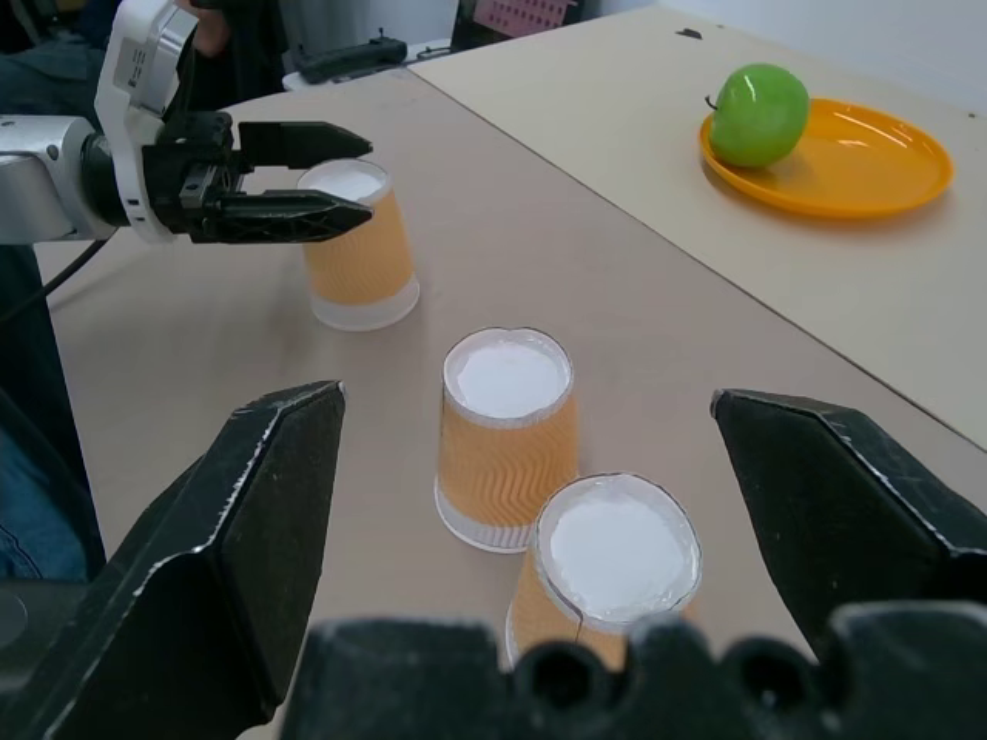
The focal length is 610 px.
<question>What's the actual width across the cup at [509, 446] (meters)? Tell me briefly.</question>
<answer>The width across the cup at [509, 446] works out to 0.058 m.</answer>
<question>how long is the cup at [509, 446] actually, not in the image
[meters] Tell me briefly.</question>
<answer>The longest measurement of the cup at [509, 446] is around 0.101 m.</answer>
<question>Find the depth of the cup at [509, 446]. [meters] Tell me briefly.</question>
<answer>The cup at [509, 446] lies at roughly 0.241 m from the camera.</answer>
